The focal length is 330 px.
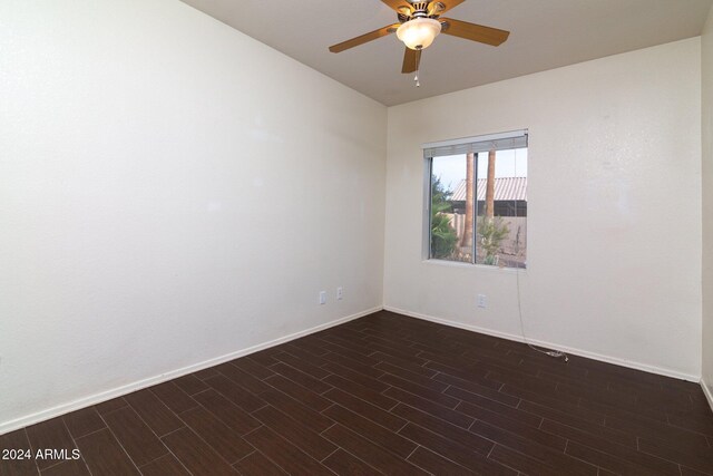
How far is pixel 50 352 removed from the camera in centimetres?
190

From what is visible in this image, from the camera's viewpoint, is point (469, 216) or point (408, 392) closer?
point (408, 392)

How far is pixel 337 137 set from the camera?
3617mm

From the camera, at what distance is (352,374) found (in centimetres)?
254

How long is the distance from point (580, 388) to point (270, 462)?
2.19 meters

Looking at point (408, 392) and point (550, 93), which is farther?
point (550, 93)

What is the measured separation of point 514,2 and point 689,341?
111 inches

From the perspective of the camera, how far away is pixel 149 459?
1.61 metres

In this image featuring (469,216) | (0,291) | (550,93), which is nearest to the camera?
(0,291)

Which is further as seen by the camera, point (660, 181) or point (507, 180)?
point (507, 180)

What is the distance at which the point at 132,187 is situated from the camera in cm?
217

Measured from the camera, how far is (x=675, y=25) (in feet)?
7.86

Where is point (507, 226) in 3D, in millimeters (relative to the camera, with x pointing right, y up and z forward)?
(1580, 117, 3492)

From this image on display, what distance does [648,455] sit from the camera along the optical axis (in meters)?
1.72

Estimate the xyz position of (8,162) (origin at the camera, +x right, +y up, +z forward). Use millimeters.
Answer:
(-1823, 397, 1747)

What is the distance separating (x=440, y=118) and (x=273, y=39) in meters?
1.99

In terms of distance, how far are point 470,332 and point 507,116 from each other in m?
2.27

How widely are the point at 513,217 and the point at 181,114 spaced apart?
123 inches

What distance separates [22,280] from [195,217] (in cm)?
99

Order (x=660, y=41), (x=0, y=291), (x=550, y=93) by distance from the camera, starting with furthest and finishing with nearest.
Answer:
(x=550, y=93) > (x=660, y=41) > (x=0, y=291)

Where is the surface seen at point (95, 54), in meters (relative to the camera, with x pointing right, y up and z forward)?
(-1.57, 1.10, 2.00)

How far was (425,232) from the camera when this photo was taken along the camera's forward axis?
4.07m

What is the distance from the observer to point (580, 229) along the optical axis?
9.84 ft
